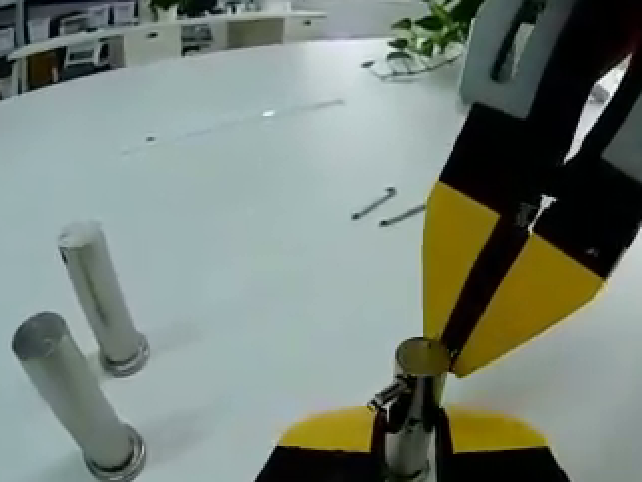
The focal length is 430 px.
Operator: what's the real distance the point at (620, 462) to the point at (75, 59)
Round it. Say it as you would aloud.
Robot: four hundred eighty-six centimetres
Operator: please estimate depth for the point at (131, 193)
Round it. Say it as you would aloud.
Robot: thirty-two centimetres
Operator: Compare the point at (420, 368) with the point at (211, 39): which one is closer to the camera?
Robot: the point at (420, 368)
Operator: Depth order question: does the point at (620, 462) come after the point at (95, 11) going away from the camera? Reply YES or NO.
Robot: NO
Operator: What is the distance between the camera and the point at (75, 59)? Round it. Say it as you would aloud.
Robot: three hundred sixty-two centimetres
Operator: So how far away from us is the point at (187, 21) in this picture? Round it. Say it as you would aloud.
Robot: two hundred sixty-nine centimetres
